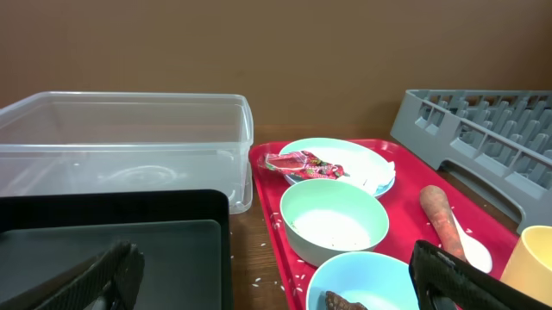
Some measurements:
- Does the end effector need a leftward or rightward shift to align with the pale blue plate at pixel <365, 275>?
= right
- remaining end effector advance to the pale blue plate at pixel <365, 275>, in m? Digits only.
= 0.117
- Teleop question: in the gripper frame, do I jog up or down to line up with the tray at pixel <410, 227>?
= down
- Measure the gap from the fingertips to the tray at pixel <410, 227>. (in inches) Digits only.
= 12.8
